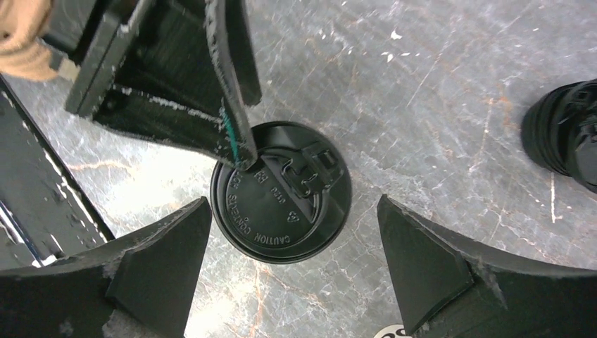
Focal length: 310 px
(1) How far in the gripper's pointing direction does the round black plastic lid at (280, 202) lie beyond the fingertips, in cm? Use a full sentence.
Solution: Depth-wise, along the approach, the round black plastic lid at (280, 202) lies in front of the fingers by 1.9 cm.
